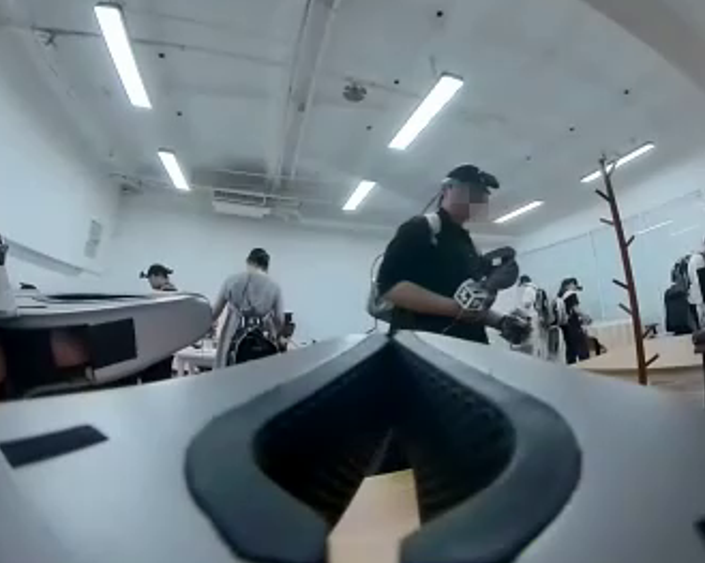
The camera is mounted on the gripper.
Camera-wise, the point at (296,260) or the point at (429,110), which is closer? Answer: point at (429,110)
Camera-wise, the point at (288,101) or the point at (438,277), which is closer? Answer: point at (438,277)
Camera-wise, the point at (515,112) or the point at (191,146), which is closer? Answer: point at (515,112)
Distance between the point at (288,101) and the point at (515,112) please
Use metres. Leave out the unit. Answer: 2.90
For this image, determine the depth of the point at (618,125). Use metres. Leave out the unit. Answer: 3.45
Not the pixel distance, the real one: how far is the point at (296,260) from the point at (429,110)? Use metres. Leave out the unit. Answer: 4.23
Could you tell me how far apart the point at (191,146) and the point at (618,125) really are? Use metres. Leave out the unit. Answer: 6.41
